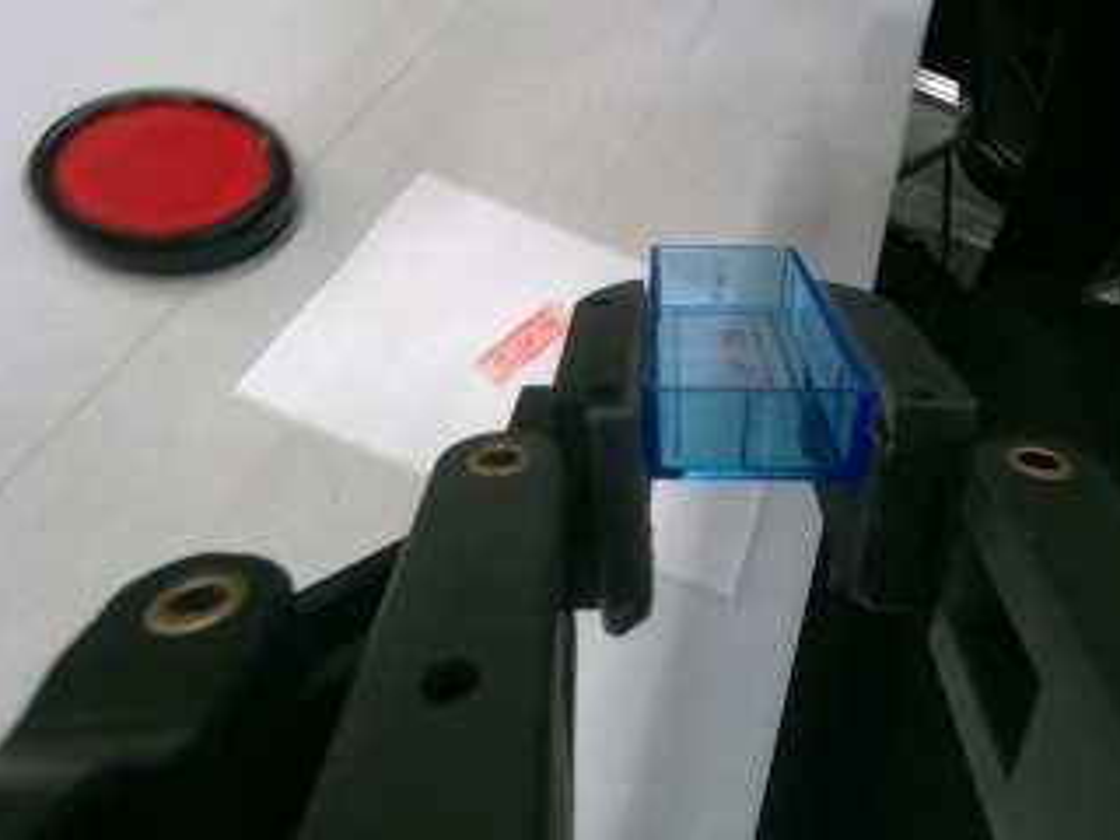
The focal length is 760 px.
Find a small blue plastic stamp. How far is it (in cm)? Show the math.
Position in the image: (761, 393)
Opposite edges: (649, 360), (862, 365)
Span in pixels = √((862 - 649)² + (365 - 360)²) = 213 px
Real span ≈ 2.6 cm
Depth = focal length × real span / span in pixels = 760 × 2.6 / 213 = 9.3 cm
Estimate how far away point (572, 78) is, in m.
0.313
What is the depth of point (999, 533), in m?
0.072
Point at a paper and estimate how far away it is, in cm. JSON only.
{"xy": [460, 267], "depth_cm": 24.9}
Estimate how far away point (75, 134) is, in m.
0.226
